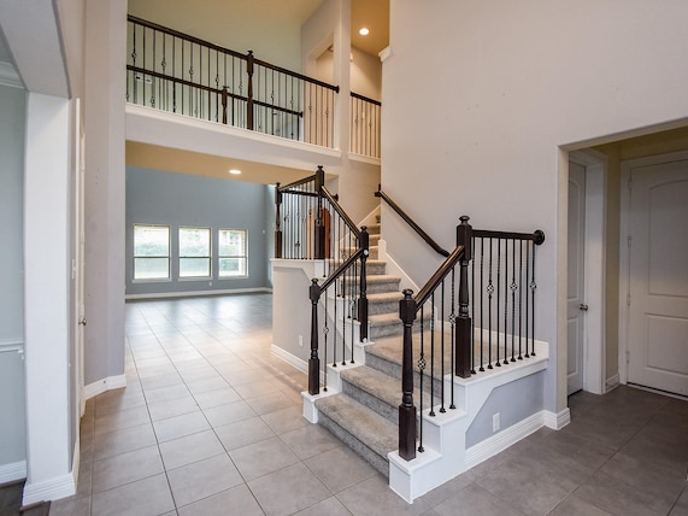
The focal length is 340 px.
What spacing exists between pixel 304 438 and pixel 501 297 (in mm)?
2090

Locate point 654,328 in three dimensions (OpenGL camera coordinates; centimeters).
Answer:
(319, -72, -359)

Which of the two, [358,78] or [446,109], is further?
[358,78]

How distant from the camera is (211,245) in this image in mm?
11507

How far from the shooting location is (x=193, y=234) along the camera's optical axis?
11.2 meters

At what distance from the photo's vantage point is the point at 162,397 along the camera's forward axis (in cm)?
341

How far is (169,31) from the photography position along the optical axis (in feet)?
13.8

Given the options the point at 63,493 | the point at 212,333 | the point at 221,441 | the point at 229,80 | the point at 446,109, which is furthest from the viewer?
the point at 229,80

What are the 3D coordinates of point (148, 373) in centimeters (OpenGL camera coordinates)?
(-233, -137, -408)

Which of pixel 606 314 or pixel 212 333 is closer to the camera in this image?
pixel 606 314

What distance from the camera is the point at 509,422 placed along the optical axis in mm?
2609

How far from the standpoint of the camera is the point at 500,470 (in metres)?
2.28

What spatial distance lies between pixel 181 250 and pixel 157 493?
10.0 m

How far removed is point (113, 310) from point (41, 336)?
186 centimetres

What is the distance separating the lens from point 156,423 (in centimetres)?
288

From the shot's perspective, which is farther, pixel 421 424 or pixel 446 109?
pixel 446 109

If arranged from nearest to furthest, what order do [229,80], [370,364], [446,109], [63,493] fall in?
[63,493] < [370,364] < [446,109] < [229,80]

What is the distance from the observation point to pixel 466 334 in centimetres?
233

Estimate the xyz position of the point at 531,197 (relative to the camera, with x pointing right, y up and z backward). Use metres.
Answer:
(1.59, 0.52, -2.94)

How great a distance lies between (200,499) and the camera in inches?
78.3

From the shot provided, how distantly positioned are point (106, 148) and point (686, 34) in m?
4.83

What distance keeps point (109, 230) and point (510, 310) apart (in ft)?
13.2

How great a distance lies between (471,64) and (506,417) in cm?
319
